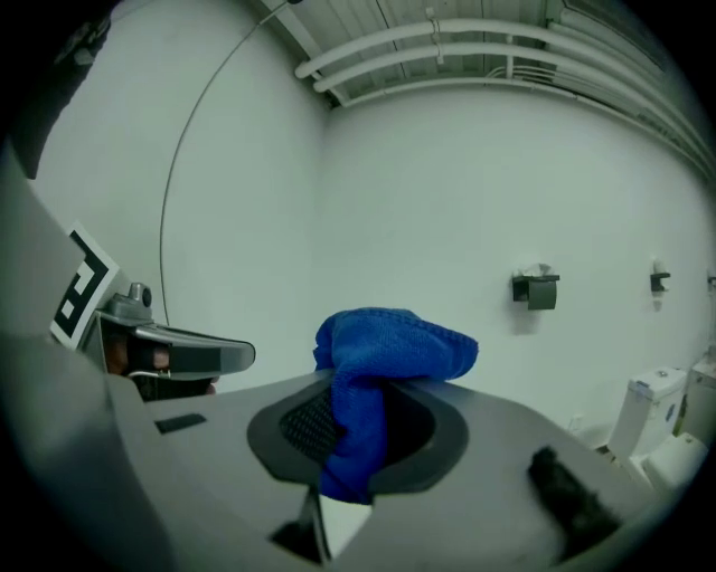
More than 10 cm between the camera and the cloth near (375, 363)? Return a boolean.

False

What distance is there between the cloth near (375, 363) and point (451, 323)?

71.4 cm.

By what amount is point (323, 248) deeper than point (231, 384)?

43.5 cm.

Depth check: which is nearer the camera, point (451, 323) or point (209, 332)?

Point (209, 332).

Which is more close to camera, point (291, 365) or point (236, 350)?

Point (236, 350).

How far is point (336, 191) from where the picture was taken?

96.4 cm.

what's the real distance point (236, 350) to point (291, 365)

85.6 cm.

